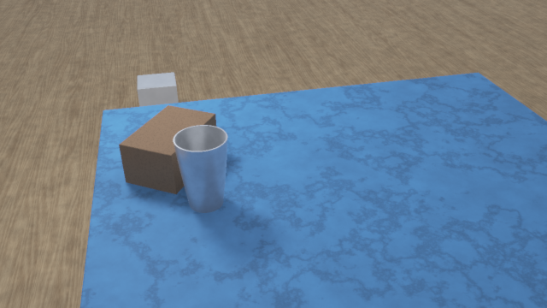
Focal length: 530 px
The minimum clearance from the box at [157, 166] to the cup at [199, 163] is 2 cm.
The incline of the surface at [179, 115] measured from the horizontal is 0 deg.
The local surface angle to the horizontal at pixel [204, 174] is 84 deg.
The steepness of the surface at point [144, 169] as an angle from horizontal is 90 deg.
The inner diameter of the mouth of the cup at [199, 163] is 8 cm.
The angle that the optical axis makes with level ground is 31 deg.
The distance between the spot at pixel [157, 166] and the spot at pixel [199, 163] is 13 cm.
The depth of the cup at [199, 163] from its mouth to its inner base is 13 cm.
